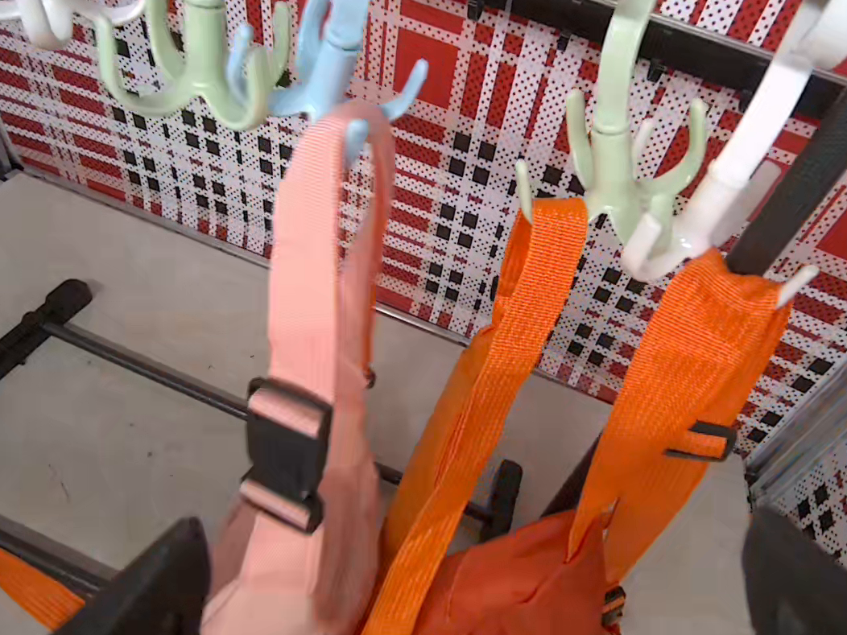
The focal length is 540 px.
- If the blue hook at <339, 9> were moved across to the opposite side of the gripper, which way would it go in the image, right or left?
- right
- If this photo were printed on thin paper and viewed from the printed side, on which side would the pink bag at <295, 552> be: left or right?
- left
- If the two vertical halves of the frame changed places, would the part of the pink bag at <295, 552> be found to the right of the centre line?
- yes
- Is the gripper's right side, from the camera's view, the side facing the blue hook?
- no
